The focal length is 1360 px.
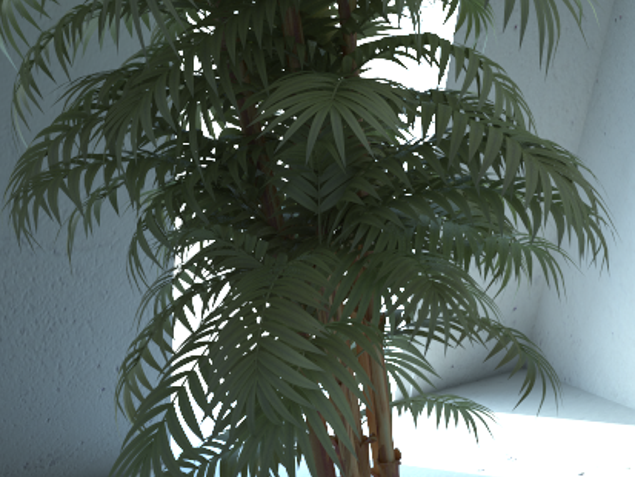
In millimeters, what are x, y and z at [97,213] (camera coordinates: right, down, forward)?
(-324, -40, 2098)

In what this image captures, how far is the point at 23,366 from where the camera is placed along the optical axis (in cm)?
343

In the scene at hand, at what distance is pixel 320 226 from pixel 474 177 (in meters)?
0.27

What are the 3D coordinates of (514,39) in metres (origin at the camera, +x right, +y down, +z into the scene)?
(0.48, -0.48, 3.27)

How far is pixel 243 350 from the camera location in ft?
5.16

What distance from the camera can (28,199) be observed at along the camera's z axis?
1.76m

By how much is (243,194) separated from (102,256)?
1395 millimetres

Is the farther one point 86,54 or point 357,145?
point 86,54

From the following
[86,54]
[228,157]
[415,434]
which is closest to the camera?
[228,157]

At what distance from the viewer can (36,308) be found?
131 inches

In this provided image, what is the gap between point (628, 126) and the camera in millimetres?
3353

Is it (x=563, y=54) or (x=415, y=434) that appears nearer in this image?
(x=563, y=54)

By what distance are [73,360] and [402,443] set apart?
0.88 metres

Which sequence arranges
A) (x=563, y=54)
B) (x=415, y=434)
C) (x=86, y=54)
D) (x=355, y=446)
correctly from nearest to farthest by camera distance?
(x=355, y=446) < (x=86, y=54) < (x=563, y=54) < (x=415, y=434)

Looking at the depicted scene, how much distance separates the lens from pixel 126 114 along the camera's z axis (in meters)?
1.75

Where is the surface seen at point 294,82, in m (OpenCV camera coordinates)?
(-0.03, -0.18, 1.59)

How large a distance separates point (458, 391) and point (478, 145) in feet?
8.31

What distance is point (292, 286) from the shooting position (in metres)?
1.65

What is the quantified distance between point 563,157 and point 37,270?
1853 millimetres

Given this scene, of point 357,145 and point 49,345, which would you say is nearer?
point 357,145

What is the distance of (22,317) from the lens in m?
3.32

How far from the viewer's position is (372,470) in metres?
2.09

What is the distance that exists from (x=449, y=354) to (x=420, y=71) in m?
0.98
